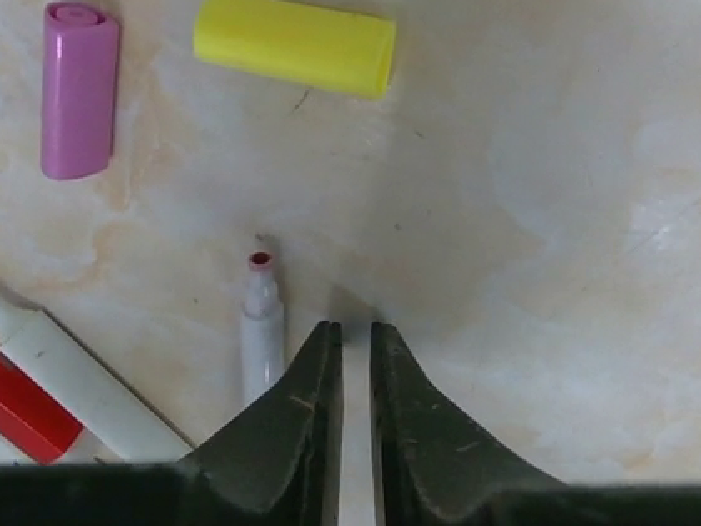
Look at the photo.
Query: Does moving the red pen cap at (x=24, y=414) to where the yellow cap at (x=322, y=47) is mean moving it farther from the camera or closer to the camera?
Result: Closer
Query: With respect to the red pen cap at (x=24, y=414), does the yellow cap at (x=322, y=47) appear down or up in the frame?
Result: Up
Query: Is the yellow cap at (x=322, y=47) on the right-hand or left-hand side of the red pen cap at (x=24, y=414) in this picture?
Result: Right
